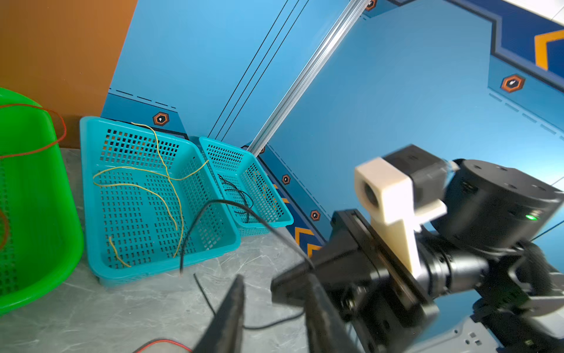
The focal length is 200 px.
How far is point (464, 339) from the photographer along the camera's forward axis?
35.0 centimetres

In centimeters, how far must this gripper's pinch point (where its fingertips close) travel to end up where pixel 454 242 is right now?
18.4

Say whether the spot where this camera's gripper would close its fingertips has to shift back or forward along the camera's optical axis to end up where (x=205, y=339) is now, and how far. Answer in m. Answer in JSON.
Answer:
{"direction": "back", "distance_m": 0.036}

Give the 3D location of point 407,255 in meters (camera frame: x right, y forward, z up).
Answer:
(0.098, 0.146, -0.057)

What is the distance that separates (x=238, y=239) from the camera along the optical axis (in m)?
0.45

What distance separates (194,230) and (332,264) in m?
0.43

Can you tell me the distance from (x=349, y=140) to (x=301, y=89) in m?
0.29

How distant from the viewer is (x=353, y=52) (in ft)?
2.43

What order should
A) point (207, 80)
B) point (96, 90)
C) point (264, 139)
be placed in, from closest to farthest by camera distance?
point (96, 90) < point (207, 80) < point (264, 139)

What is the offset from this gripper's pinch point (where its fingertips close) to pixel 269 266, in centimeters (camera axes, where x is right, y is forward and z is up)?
(-2.0, 50.3, -21.3)

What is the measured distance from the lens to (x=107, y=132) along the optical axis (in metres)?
0.45

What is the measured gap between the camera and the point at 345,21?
0.73 metres

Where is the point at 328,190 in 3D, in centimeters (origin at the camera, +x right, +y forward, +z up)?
(21.1, 79.0, -6.4)

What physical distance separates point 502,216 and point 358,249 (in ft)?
0.37

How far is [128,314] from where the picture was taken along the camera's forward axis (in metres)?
0.32

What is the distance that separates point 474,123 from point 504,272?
0.57 m

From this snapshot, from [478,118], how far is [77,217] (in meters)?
0.93

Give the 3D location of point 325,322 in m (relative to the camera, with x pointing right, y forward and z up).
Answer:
(0.017, 0.069, -0.049)

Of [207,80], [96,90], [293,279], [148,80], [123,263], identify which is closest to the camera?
[293,279]

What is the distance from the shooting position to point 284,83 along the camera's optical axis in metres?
0.80

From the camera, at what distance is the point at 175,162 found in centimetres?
59.6

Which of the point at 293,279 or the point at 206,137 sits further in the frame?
the point at 206,137

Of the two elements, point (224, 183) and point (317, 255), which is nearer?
point (317, 255)

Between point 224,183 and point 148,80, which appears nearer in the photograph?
point 148,80

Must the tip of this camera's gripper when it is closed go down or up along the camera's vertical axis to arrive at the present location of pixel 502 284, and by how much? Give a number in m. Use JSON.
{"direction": "down", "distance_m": 0.047}

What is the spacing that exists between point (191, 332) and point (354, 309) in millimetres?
339

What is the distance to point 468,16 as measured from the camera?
1.884ft
